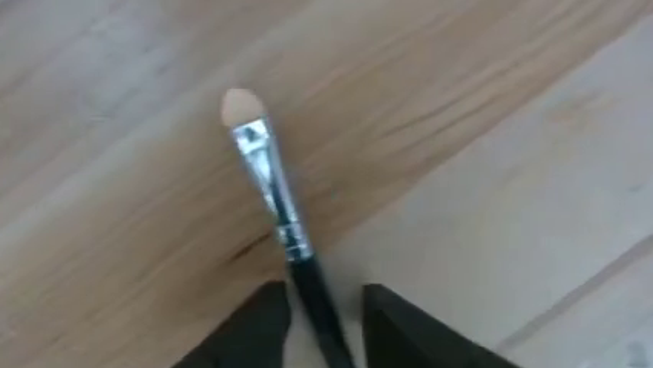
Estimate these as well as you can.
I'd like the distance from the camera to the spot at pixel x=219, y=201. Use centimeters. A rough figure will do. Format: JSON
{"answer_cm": 9}
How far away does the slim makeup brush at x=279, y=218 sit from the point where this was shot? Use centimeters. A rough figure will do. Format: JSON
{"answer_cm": 9}
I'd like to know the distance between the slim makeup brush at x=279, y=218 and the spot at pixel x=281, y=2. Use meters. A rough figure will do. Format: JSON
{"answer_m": 0.04}
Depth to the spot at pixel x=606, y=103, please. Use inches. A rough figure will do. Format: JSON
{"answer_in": 4}
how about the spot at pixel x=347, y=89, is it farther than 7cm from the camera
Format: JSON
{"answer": true}
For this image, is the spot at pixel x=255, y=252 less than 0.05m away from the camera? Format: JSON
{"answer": false}
